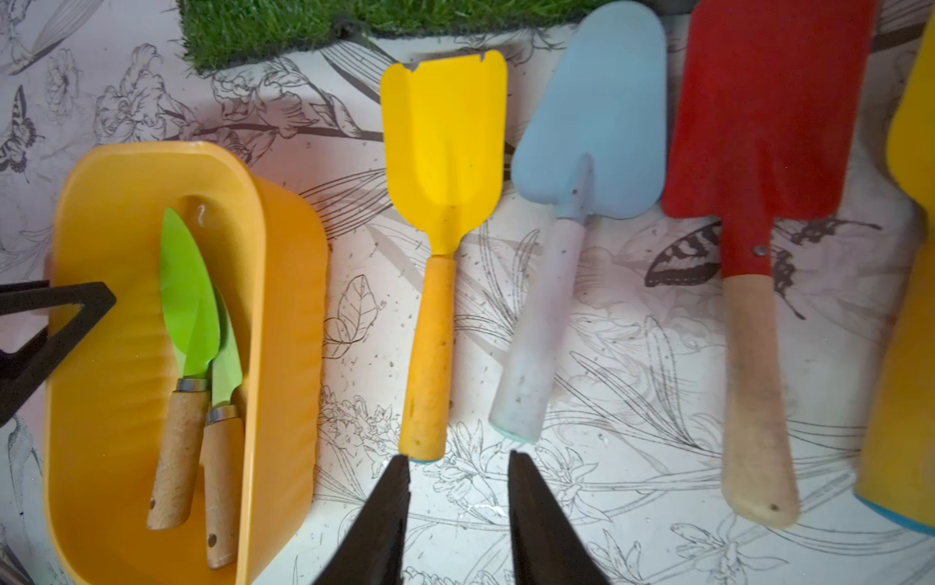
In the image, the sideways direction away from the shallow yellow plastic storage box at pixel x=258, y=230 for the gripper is right.
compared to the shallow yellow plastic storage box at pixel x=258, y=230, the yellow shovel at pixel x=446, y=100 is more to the right in this shot.
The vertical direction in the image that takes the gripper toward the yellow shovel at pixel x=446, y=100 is up.
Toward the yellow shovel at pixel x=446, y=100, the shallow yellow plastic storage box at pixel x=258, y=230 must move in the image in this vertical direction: up.
